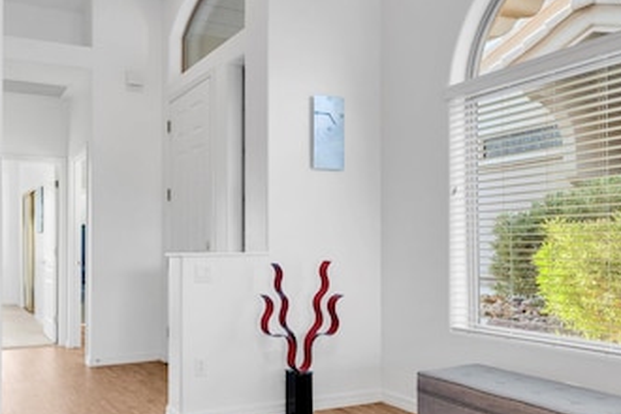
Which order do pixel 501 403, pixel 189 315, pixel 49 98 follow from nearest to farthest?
pixel 501 403
pixel 189 315
pixel 49 98

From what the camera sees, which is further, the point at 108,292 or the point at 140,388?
the point at 108,292

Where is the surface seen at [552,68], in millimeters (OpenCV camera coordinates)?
(1229, -716, 3487)

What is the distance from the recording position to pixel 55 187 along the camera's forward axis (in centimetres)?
658

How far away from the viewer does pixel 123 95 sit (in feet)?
18.1

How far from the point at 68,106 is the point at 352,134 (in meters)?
3.67

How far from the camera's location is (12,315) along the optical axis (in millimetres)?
8671

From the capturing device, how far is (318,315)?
12.8ft

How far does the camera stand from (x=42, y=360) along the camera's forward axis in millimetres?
5293

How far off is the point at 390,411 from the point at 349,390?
0.99 feet

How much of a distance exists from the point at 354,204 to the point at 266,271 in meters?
0.85

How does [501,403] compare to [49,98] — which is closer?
[501,403]

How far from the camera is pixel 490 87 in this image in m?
3.81

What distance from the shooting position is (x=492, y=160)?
151 inches

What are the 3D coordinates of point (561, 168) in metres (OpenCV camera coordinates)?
(1.29, -0.19, 3.48)

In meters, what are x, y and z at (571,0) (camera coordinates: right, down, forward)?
(1.33, -1.08, 3.55)

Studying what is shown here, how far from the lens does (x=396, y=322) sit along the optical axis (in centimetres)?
433

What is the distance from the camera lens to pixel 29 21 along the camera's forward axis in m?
5.74

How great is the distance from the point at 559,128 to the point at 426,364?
65.0 inches

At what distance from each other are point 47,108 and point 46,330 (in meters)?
2.71

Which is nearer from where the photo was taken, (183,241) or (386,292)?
(386,292)

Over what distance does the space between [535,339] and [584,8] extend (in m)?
1.76

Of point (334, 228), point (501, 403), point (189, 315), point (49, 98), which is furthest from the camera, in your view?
point (49, 98)
